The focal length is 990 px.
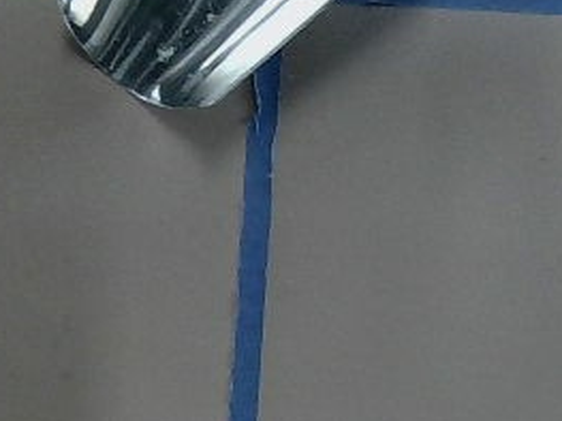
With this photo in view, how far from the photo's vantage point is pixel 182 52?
32.3 cm

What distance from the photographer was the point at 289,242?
1.110ft

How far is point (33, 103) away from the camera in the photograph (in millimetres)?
336

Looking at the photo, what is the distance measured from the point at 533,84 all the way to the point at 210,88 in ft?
0.355

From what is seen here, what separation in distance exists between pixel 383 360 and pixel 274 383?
0.038 meters

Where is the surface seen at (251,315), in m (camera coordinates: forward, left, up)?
(0.338, 0.010, -0.036)

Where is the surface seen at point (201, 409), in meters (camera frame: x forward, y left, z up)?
(0.338, 0.027, -0.069)

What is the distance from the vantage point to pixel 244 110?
33.8 cm

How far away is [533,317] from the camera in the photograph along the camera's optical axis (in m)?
0.341

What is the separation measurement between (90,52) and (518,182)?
150mm

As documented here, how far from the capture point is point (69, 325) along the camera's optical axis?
336mm

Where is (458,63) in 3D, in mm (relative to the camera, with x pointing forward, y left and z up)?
(339, -59, 49)

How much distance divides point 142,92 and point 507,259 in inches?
5.32

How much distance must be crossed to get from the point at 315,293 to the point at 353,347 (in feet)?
0.074

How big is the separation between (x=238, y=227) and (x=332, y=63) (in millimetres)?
64

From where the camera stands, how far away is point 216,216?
1.108ft

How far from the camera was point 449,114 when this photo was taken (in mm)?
339

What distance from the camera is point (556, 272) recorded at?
341 mm
